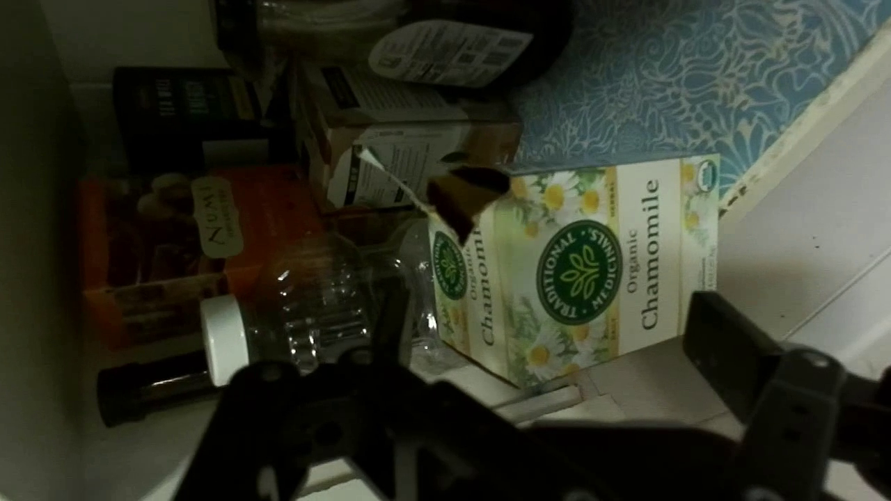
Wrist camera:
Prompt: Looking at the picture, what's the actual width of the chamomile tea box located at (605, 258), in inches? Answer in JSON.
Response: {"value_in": 3.1}

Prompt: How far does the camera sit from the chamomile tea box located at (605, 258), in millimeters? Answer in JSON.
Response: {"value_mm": 197}

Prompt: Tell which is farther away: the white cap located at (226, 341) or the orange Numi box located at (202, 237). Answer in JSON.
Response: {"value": "orange Numi box"}

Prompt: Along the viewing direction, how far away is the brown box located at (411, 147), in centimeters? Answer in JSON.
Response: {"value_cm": 31.1}

